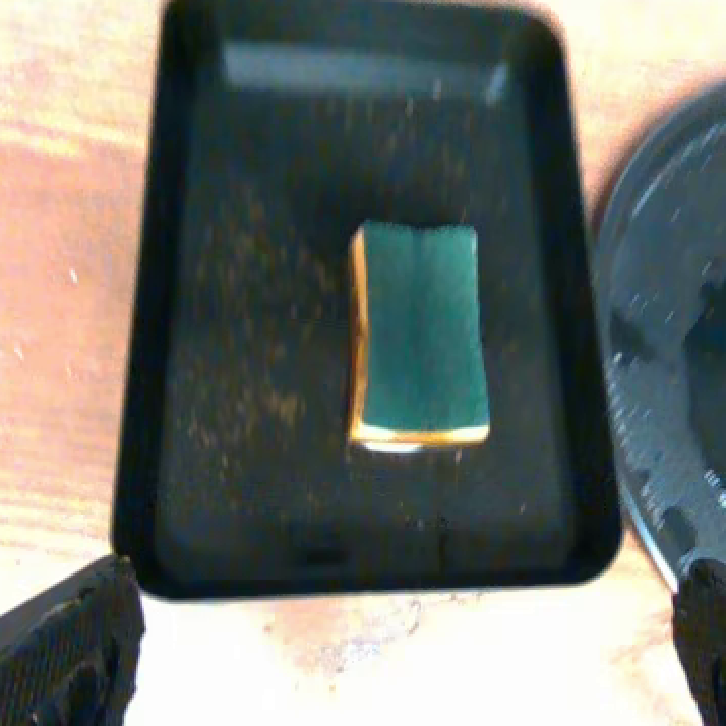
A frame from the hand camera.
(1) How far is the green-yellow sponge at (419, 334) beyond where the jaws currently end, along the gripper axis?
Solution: 17.7 cm
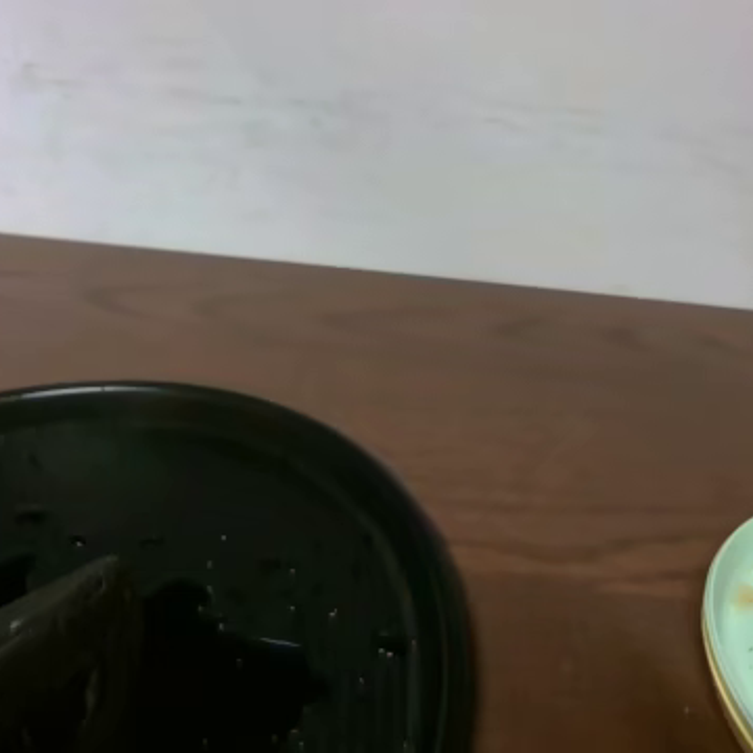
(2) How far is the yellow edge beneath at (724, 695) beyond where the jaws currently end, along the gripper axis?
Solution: 10.8 cm
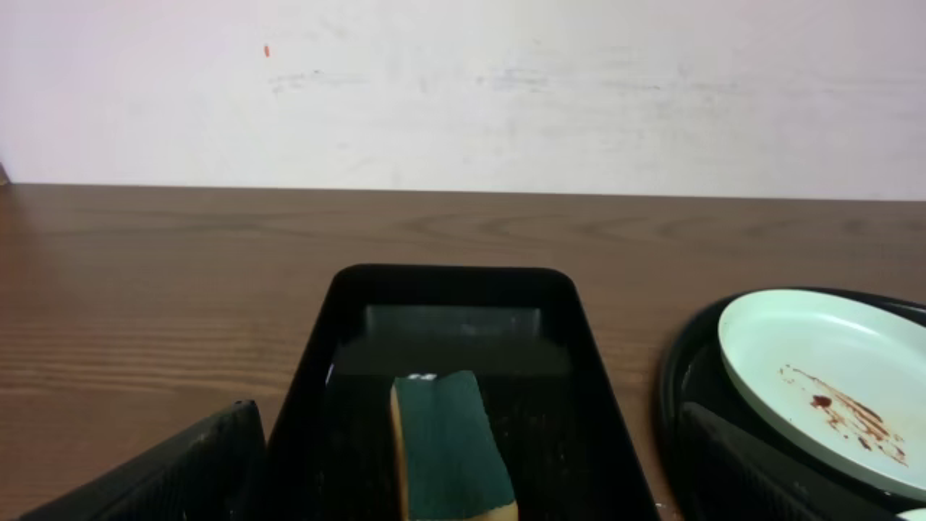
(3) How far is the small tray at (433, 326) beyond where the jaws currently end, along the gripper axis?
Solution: 24.6 cm
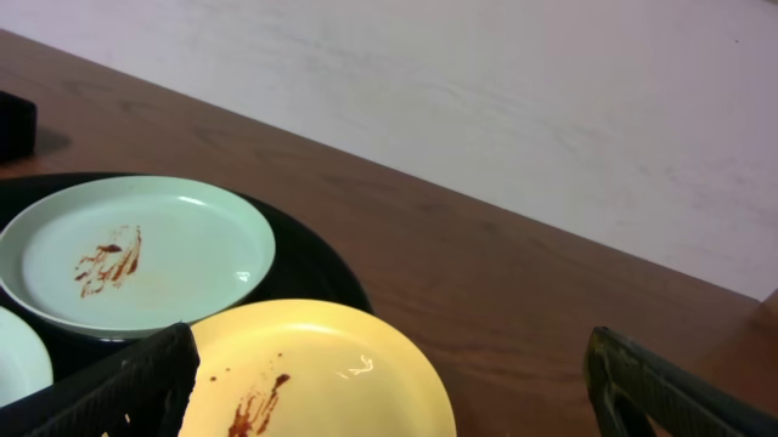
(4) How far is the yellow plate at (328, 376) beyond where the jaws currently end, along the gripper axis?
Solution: 11.0 cm
